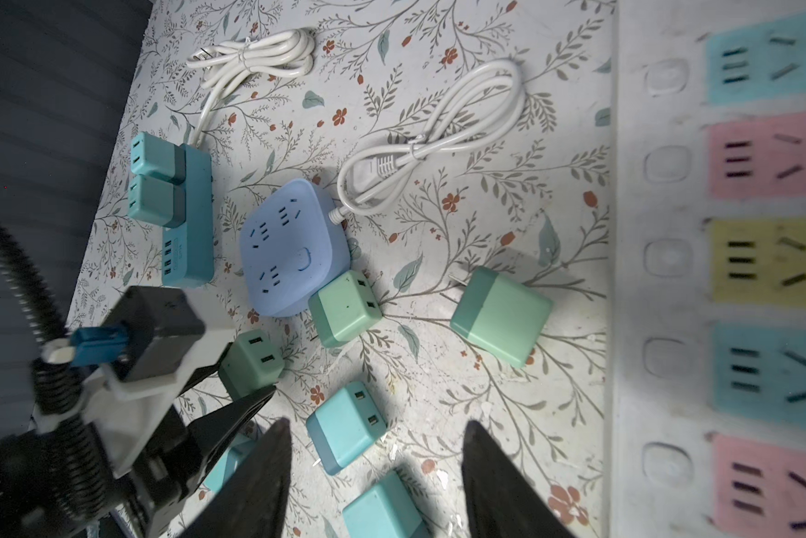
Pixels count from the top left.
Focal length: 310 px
(1) Which side of the white power strip at [667, 278] would you tap to send it away from the middle of the picture, right or left?
Solution: left
(2) Making a collage where they overlap and the real depth order is kept, which of the blue socket block at [293, 247] or the white power strip at [667, 278] goes behind?
Solution: the blue socket block
(3) Dragging the mouse pointer from the white power strip at [667, 278] to the blue socket block at [293, 247] in this image, which way would it move, left or right?
Solution: left
(4) Were the two exactly the same model, which would appear bigger in this gripper's view, the blue socket block at [293, 247] or the white power strip at [667, 278]?
Solution: the white power strip
